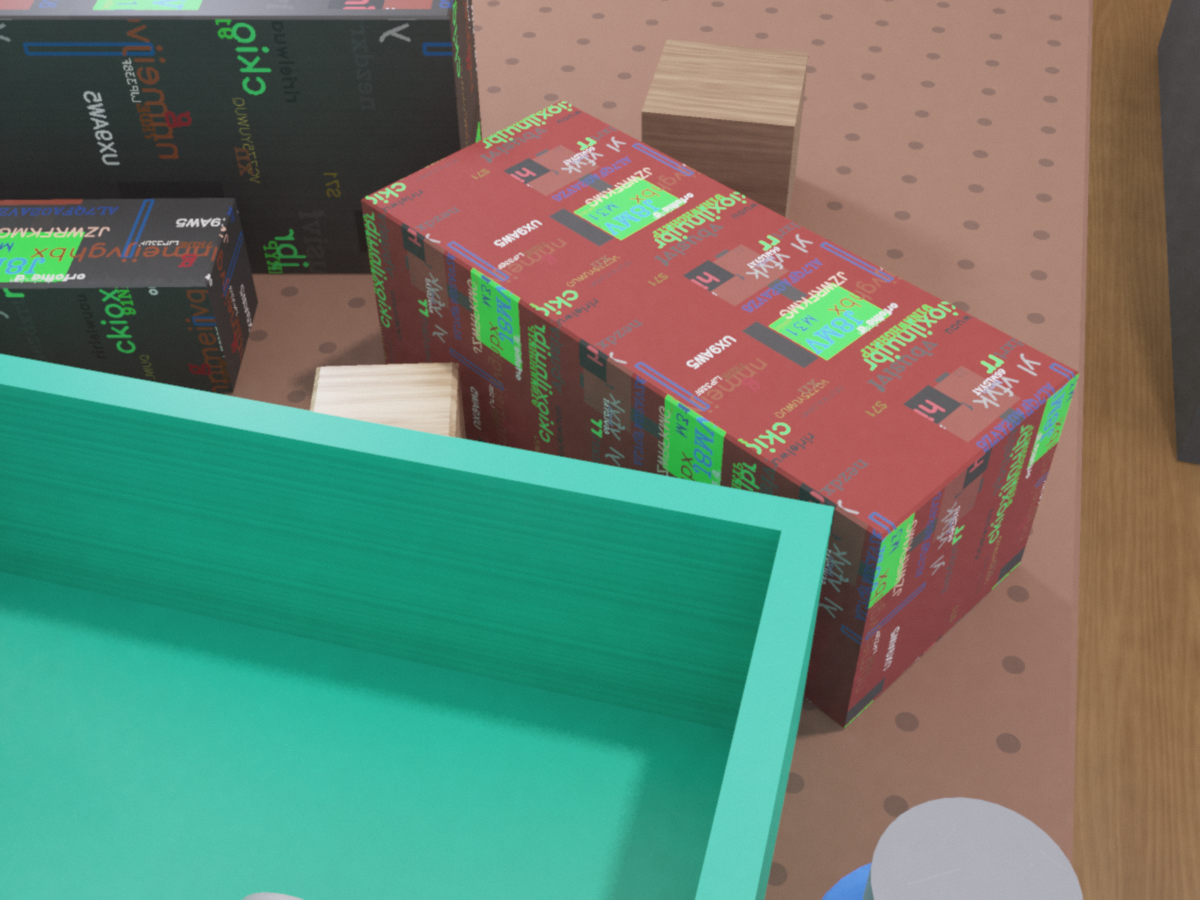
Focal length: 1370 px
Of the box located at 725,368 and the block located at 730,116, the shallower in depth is the box.
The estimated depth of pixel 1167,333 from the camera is 1.40 m.
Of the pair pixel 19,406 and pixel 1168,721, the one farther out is pixel 1168,721.
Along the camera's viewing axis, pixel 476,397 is 0.39 m out.
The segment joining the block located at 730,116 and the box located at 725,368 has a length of 0.15 m.
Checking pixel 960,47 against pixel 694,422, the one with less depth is pixel 694,422.
